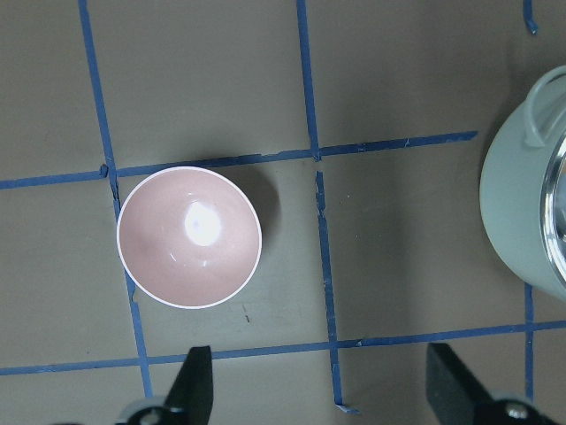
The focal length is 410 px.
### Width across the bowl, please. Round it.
I'd put it at 0.15 metres.

